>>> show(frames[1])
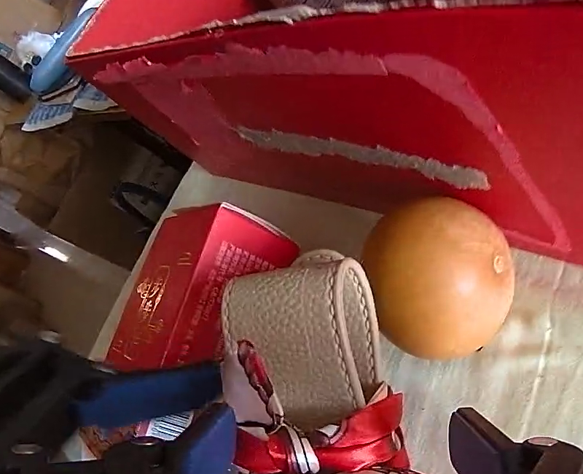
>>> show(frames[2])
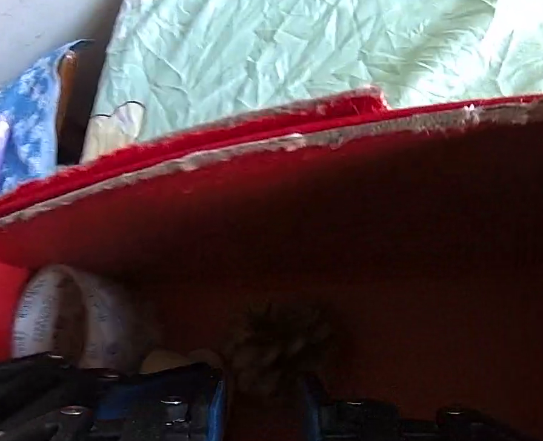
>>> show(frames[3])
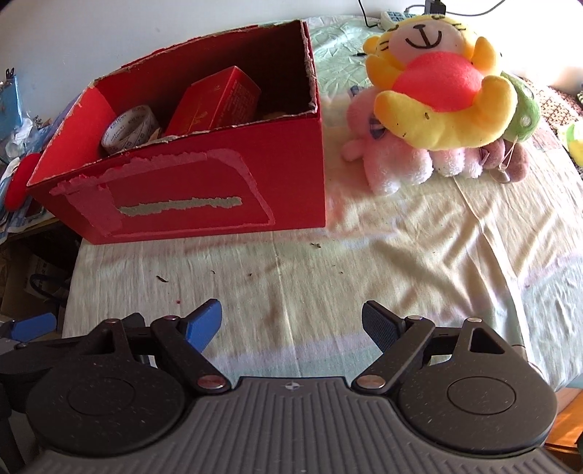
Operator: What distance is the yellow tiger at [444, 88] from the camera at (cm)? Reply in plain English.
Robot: The yellow tiger at [444, 88] is at a depth of 17.6 cm.
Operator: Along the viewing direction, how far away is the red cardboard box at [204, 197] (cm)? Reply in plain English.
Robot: The red cardboard box at [204, 197] appears at a camera distance of 20.7 cm.
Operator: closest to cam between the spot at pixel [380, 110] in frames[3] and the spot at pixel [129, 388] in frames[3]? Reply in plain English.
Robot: In the comparison between the spot at pixel [380, 110] in frames[3] and the spot at pixel [129, 388] in frames[3], the closer to the camera is the spot at pixel [129, 388] in frames[3].
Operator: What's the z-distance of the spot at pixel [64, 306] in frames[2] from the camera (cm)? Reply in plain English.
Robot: The spot at pixel [64, 306] in frames[2] is at a depth of 26.5 cm.
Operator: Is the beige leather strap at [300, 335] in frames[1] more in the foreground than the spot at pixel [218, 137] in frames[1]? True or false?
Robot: True.
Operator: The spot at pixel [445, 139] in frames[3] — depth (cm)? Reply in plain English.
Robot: Relative to the camera, the spot at pixel [445, 139] in frames[3] sits at a depth of 19.4 cm.
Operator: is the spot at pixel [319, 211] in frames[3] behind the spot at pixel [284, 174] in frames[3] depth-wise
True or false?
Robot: True.
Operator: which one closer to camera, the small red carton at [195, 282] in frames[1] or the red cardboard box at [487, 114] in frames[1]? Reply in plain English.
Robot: For the small red carton at [195, 282] in frames[1] versus the red cardboard box at [487, 114] in frames[1], closer to the camera is the red cardboard box.
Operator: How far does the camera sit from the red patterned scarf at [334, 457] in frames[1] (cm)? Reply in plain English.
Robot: Along the camera's viewing axis, the red patterned scarf at [334, 457] in frames[1] is 13.1 cm out.
